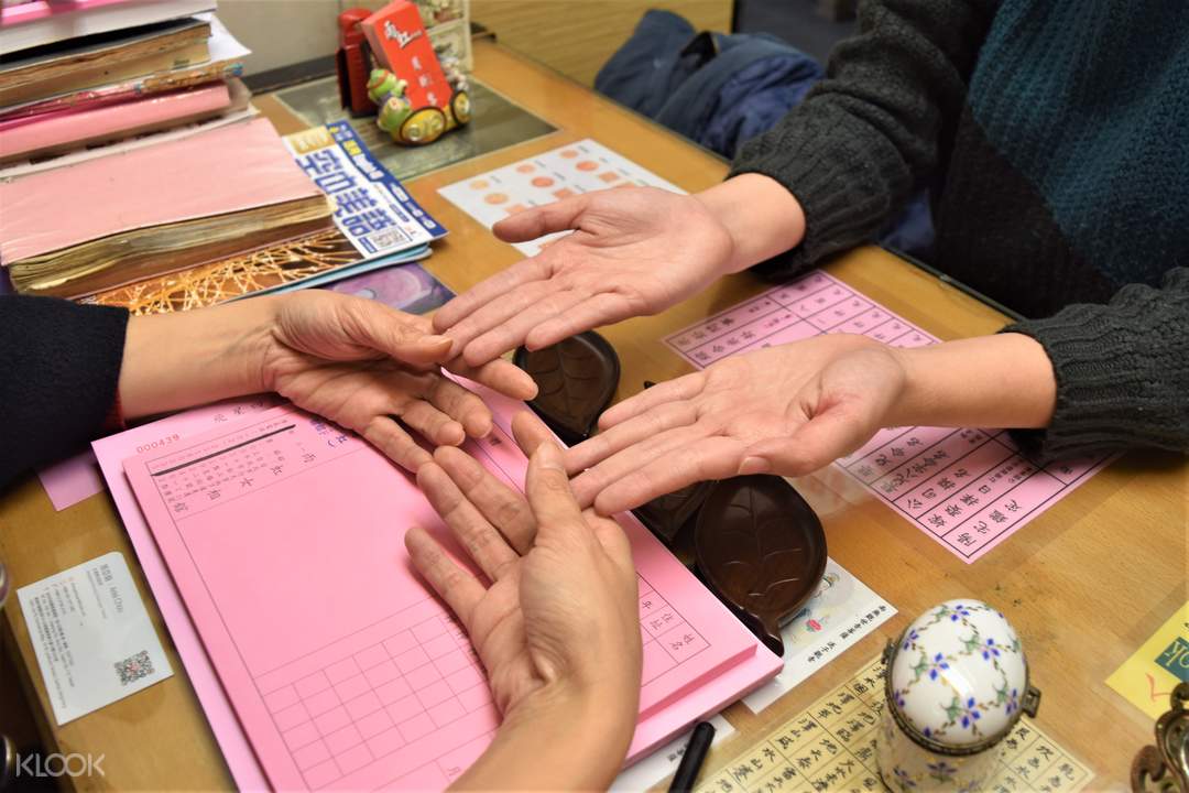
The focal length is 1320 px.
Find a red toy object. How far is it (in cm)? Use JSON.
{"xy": [353, 62], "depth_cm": 105.5}
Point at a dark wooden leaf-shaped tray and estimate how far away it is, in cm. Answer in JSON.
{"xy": [761, 552], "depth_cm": 66.0}
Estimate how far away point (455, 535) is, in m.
0.659
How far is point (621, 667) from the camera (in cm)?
57.5
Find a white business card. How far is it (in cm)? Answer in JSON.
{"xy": [91, 637], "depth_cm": 63.7}
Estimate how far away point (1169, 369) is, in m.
0.713
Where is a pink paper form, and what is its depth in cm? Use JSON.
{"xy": [901, 459], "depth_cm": 74.0}
